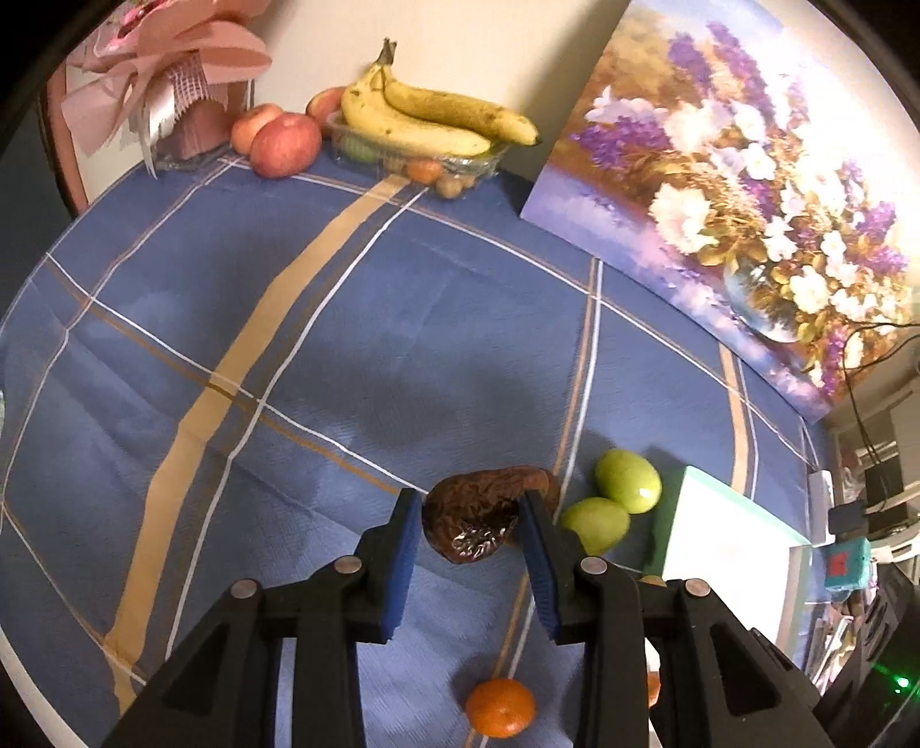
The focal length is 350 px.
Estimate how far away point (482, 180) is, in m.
0.34
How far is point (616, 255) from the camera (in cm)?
32.8
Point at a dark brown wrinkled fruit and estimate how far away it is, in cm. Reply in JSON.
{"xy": [468, 526], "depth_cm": 11.8}
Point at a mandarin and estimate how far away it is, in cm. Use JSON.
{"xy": [499, 707], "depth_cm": 13.4}
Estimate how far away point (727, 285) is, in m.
0.30
